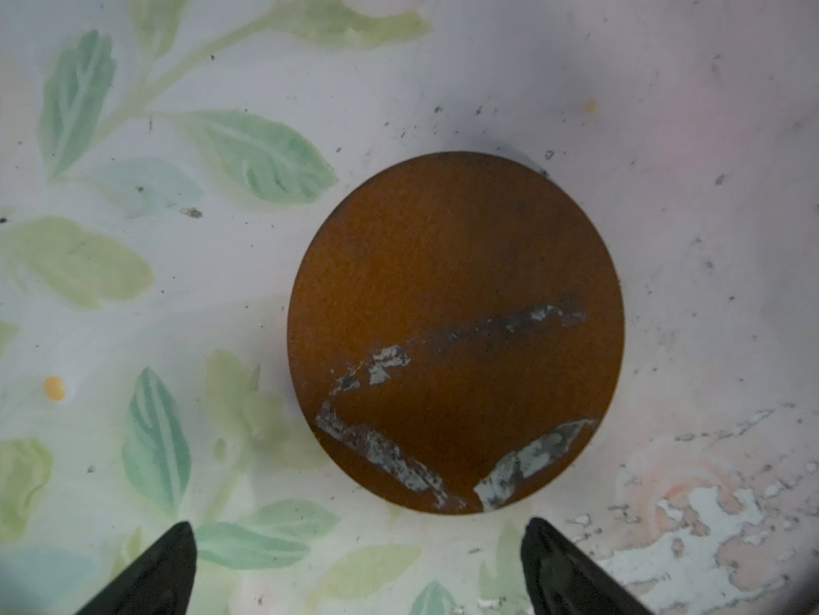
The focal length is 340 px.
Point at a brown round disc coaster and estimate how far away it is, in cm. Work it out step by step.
Pixel: (457, 308)
Opposite edges: (289, 308), (621, 358)
Size in pixels = √((621 − 289)² + (358 − 308)²) = 336 px
Real size ≈ 11.3 cm
Depth = focal length × real size / size in pixels = 340 × 11.3 / 336 = 11.4 cm
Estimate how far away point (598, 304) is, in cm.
11.6
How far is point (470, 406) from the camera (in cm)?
11.5
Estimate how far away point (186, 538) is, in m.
0.088
